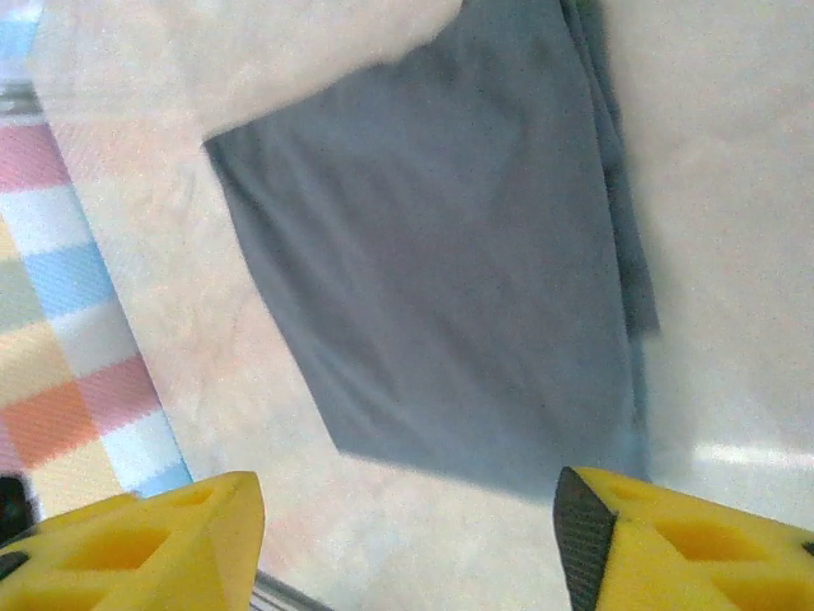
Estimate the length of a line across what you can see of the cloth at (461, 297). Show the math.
Physical size ≈ 22.4 cm
Endpoints: (387, 66), (525, 494)
Apparent size = √((525 − 387)² + (494 − 66)²) = 450 px
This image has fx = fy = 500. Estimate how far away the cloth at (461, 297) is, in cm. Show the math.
Distance = focal length × physical size ÷ apparent size = 500 × 22.4 ÷ 450 = 24.9 cm
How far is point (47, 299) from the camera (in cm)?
66.8
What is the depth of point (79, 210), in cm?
70.8
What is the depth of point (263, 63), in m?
0.323
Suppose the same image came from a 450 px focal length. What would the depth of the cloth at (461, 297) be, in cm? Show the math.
Distance = focal length × physical size ÷ apparent size = 450 × 22.4 ÷ 450 = 22.4 cm
